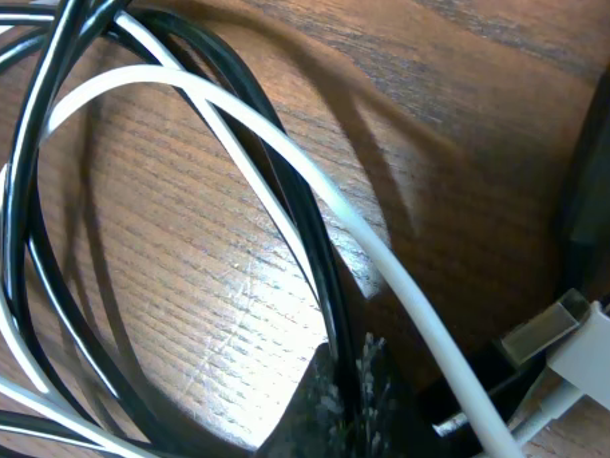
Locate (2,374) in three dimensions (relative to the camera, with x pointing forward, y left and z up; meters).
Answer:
(0.139, 0.091, -0.044)

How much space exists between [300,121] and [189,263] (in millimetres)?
44

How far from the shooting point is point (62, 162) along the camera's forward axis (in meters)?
0.115

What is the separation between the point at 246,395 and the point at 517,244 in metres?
0.072

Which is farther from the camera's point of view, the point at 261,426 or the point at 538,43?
the point at 261,426

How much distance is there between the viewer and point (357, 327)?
9.5 centimetres

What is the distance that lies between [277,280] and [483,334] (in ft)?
0.150

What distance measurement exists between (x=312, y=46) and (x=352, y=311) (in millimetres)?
56

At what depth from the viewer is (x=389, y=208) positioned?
0.088m

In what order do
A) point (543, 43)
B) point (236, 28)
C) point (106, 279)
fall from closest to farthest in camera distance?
point (543, 43)
point (236, 28)
point (106, 279)

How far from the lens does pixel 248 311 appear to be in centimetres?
10.4

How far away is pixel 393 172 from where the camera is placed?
0.283 ft

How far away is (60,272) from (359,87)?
94 mm

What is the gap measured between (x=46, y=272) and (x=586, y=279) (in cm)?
12.1

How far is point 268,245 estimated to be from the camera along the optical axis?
0.099 m

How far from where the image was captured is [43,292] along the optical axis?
4.93 inches

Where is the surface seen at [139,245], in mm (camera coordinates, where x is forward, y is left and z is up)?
(112, 41, -4)

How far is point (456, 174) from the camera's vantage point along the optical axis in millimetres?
82

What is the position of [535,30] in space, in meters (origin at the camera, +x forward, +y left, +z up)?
(0.073, -0.041, 0.035)

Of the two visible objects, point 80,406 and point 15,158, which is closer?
point 15,158

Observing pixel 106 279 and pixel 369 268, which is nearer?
pixel 369 268

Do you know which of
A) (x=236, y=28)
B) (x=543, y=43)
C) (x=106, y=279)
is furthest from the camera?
(x=106, y=279)

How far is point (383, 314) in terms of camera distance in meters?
0.092
